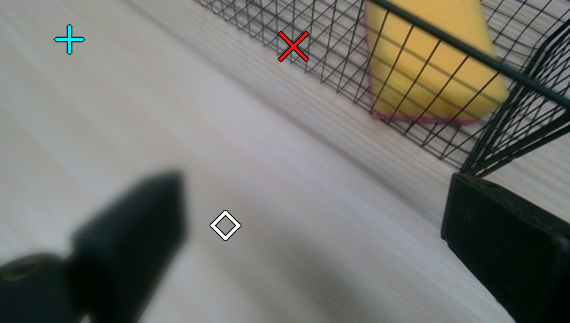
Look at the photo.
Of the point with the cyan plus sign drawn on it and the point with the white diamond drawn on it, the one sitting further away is the point with the cyan plus sign drawn on it.
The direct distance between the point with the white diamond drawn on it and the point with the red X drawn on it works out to 13.8 cm.
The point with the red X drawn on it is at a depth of 21.6 cm.
